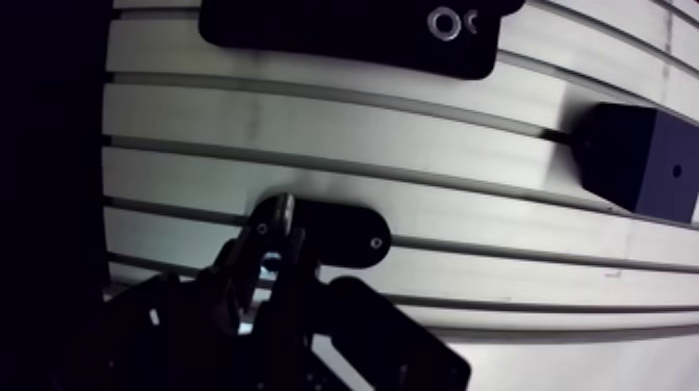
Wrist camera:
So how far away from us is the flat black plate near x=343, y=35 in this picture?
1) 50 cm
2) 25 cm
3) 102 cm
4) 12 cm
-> 2)
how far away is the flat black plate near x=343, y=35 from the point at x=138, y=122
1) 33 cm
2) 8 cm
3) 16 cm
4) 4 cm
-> 3)
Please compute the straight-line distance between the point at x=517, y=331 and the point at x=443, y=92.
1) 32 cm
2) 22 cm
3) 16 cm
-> 2)
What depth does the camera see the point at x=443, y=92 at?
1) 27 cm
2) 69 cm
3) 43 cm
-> 1)
